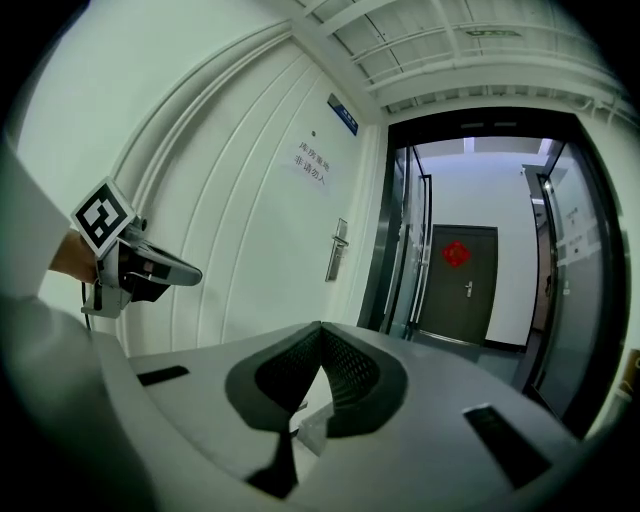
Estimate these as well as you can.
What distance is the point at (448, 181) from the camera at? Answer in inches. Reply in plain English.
The point at (448, 181) appears at a camera distance of 109.6 inches.
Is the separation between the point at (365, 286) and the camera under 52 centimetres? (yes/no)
no
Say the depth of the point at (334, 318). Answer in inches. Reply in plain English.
Seen from the camera, the point at (334, 318) lies at a depth of 30.5 inches.
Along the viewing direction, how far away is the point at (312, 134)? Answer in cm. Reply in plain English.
The z-distance from the camera to the point at (312, 134) is 59.3 centimetres.
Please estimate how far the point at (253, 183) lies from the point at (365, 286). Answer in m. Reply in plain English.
The Euclidean distance from the point at (253, 183) to the point at (365, 286) measures 0.869 metres.
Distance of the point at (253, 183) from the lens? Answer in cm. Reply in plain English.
From where the picture was taken, the point at (253, 183) is about 44.7 centimetres away.
